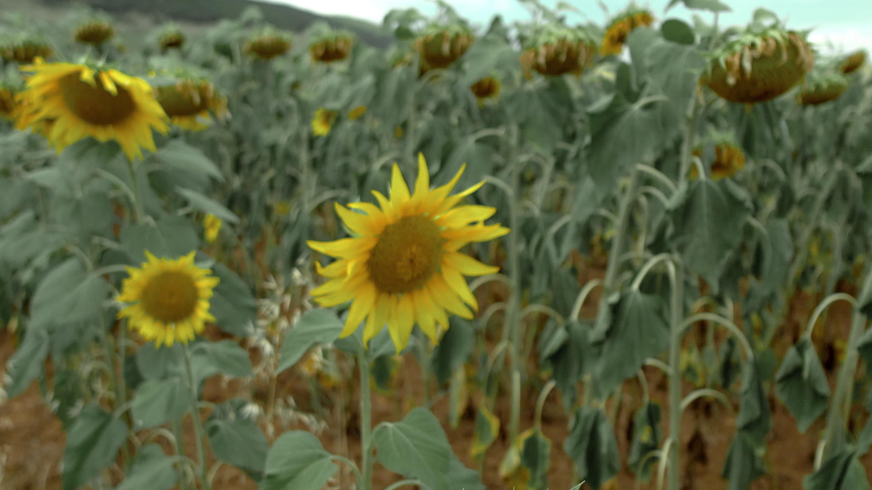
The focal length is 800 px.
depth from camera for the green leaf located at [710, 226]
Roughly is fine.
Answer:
Approximately 1096mm.
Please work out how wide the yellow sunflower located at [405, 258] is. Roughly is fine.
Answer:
Around 196mm across.
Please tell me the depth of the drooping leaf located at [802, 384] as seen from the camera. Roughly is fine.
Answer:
It's roughly 1213mm from the lens.
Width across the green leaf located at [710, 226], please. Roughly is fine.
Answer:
My estimate is 132mm.
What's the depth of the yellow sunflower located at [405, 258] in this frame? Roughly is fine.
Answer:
Somewhere near 754mm.
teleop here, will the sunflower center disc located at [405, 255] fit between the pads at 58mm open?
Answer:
no
